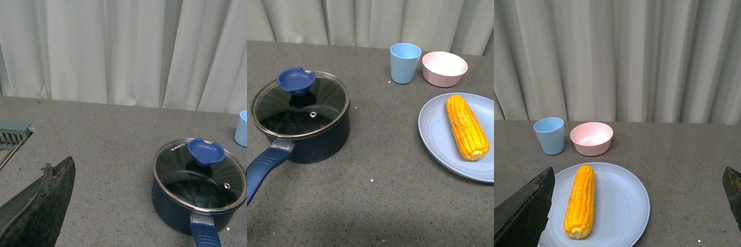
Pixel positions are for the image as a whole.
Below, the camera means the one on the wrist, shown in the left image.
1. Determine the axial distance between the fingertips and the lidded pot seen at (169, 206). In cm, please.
14.5 centimeters
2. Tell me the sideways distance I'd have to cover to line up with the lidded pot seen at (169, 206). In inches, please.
1.4 inches right
